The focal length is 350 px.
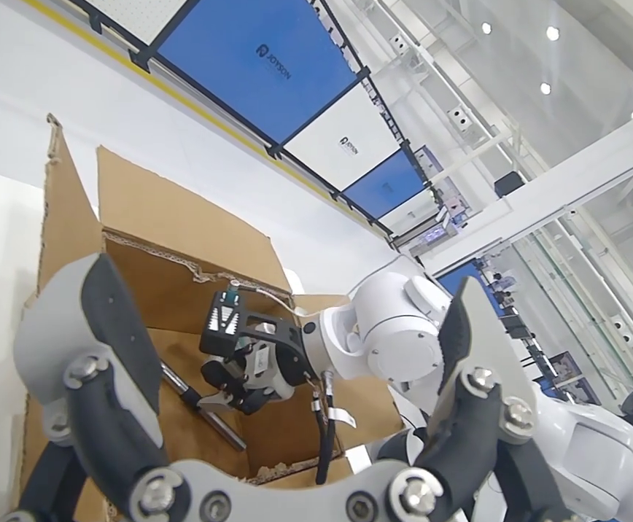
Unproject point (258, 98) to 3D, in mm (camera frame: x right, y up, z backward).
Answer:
(-466, 1311, -2775)

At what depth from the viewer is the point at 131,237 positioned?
0.330 metres

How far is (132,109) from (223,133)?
90.9 cm

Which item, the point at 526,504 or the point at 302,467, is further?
the point at 302,467

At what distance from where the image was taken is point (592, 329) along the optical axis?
19.843ft

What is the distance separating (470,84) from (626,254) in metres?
3.840

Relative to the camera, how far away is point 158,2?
192.6 cm

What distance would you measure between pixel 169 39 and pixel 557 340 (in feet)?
23.630

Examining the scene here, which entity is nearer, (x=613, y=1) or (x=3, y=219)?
(x=3, y=219)

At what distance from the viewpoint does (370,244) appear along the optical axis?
189.16 inches

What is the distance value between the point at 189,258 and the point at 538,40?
22.783 ft

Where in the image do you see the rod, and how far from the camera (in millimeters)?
[200,406], 458 millimeters

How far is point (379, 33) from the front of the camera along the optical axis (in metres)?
5.495

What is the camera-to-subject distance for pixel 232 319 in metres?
0.331

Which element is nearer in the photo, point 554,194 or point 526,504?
point 526,504

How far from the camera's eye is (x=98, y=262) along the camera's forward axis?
0.316 ft

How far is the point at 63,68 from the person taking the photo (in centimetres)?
153.2

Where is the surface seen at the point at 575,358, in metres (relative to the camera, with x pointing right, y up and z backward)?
(4.439, -1.680, -6.158)
